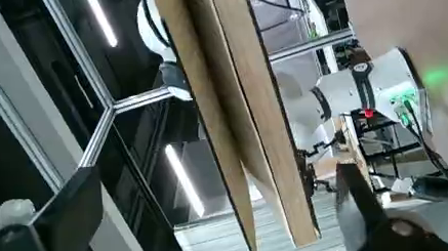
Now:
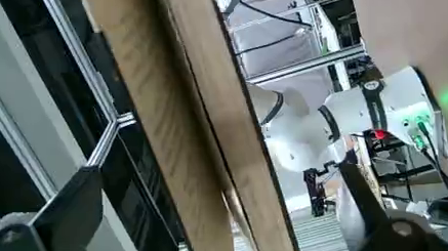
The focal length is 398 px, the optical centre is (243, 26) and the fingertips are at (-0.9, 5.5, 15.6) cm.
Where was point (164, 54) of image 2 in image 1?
[201, 53]
